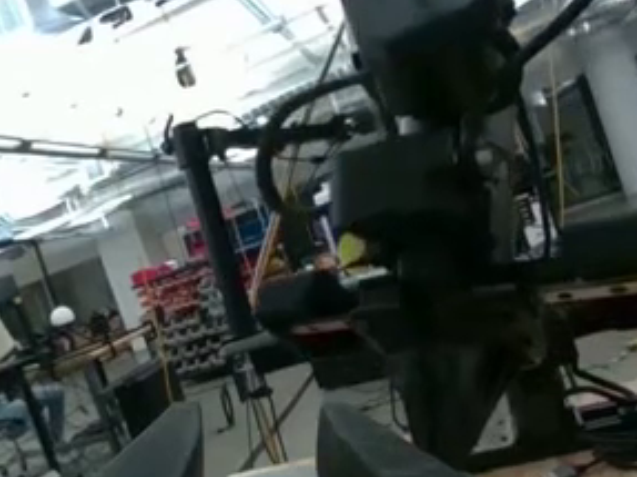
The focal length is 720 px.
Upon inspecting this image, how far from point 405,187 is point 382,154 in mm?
18

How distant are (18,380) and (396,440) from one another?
3951 mm

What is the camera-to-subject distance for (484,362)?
1.011 ft

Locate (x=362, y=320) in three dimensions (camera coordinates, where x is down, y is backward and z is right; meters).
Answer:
(0.035, -0.313, 0.018)

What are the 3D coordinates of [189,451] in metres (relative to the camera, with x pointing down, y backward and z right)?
(0.026, -0.083, -0.015)

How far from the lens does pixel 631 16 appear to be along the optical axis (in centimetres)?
553.9

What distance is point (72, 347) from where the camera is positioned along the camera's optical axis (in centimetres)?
392.0

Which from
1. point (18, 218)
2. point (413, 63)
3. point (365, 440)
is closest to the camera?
point (365, 440)

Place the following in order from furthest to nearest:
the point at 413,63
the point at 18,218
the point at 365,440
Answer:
the point at 18,218
the point at 413,63
the point at 365,440

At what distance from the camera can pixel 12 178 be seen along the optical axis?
183.17 inches

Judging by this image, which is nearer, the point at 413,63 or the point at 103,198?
the point at 413,63

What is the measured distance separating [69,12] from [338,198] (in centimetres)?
401.3

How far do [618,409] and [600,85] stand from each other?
17.103ft

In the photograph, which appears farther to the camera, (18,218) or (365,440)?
(18,218)

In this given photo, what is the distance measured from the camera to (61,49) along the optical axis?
4.156 meters

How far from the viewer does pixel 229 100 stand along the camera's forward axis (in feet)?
16.351

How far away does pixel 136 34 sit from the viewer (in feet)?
14.398

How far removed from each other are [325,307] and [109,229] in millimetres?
4711

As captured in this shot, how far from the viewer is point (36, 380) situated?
3.752 m

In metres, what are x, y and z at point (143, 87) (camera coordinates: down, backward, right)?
(-1.004, -4.775, -1.180)

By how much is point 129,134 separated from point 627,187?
350.1 centimetres

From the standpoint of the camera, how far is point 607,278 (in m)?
0.315

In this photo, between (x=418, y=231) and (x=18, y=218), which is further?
(x=18, y=218)
